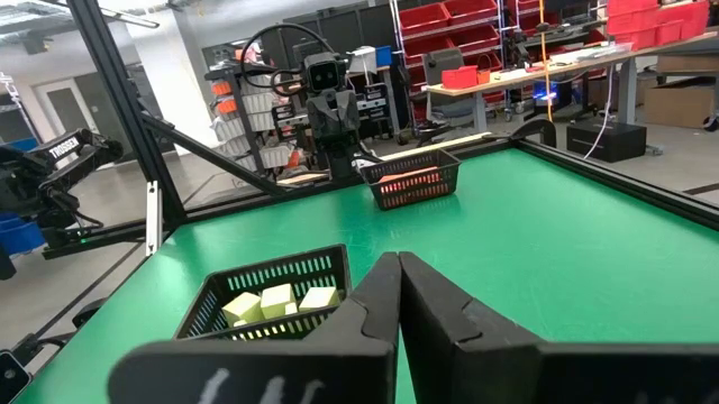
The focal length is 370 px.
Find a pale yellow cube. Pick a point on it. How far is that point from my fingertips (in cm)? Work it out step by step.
Where the fingertips would meet: at (398, 266), depth ≈ 10.9 cm
Pale yellow cube: at (316, 297), depth ≈ 34.7 cm
Forward = object depth − fingertip depth = 34.7 − 10.9 = 23.8 cm
Right of the fingertips ≈ -5.5 cm
Down from the fingertips ≈ 7.0 cm
Distance = √(forward² + right² + down²) = √(23.8² + (-5.5)² + 7.0²) = 25.4 cm
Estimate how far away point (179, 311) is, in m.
0.438
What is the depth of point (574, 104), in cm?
373.6
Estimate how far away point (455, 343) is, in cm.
5.8
